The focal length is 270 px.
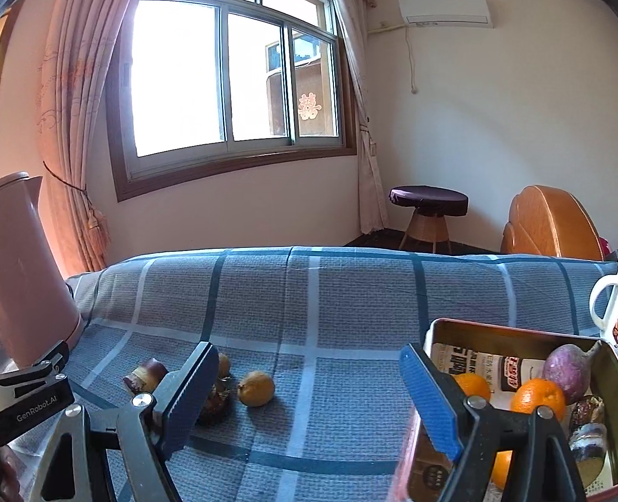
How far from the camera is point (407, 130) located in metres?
2.102

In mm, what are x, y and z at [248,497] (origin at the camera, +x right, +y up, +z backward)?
(-36, -144, -104)

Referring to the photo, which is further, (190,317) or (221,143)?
(221,143)

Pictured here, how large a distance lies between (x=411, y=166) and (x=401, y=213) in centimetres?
44.4

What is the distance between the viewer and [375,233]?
7.961ft

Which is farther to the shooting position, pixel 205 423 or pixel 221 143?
pixel 221 143

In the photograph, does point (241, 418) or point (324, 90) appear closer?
point (241, 418)

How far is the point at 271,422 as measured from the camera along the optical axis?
16.1cm

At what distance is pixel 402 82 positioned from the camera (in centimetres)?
193.9

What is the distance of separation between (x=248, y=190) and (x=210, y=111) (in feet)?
1.575

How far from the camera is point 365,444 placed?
140 mm

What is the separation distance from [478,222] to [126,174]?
2.489 m

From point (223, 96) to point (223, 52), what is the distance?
275 mm

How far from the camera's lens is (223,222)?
1266 mm

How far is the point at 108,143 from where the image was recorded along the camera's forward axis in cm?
73.5

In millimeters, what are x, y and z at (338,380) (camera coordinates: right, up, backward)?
(24, -103, -195)

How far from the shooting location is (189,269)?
0.924ft

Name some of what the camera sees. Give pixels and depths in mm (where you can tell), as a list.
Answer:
- blue checked cloth (314, 304): 248 mm
- yellow-brown round fruit (256, 388): 169 mm
- purple root (568, 372)
